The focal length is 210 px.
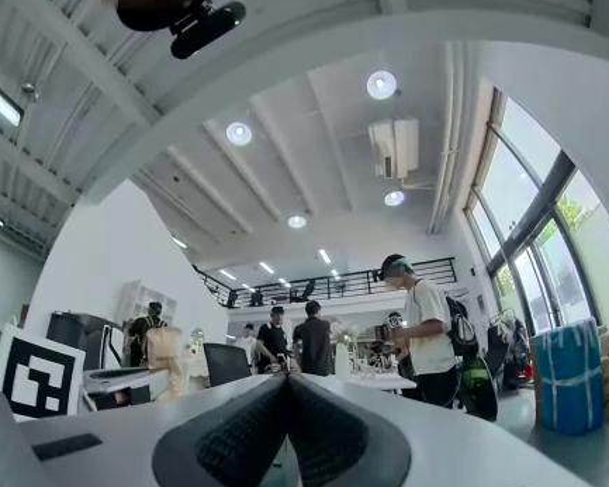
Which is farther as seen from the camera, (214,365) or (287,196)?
(287,196)

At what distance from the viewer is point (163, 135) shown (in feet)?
4.534

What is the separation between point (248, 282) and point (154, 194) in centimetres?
413.5

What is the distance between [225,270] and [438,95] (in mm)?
7836

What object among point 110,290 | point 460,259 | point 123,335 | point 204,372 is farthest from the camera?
point 460,259

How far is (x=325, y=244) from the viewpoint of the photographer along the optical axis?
6.425m

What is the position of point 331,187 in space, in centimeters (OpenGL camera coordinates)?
(76.7, 159.9, -608.1)

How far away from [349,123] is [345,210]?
9.187ft

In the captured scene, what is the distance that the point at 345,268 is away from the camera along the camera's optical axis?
6.164 meters

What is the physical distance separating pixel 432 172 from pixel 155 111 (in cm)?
561.7

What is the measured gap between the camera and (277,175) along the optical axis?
5.905 meters

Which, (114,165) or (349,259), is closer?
(114,165)

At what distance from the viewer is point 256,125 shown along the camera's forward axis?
184.99 inches

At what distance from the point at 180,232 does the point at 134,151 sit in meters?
6.230

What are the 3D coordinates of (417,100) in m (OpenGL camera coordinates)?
(2.208, 2.849, -3.622)

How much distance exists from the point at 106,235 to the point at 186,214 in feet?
14.252

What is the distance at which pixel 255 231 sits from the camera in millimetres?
7562

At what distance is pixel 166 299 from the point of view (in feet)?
10.536

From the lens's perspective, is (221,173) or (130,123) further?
(221,173)

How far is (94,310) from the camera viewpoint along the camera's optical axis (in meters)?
2.060

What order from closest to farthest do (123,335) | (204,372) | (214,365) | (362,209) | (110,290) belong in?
(214,365) → (123,335) → (110,290) → (204,372) → (362,209)

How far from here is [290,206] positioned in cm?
686.6

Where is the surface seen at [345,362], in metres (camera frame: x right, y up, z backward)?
(0.211, -0.587, -0.952)
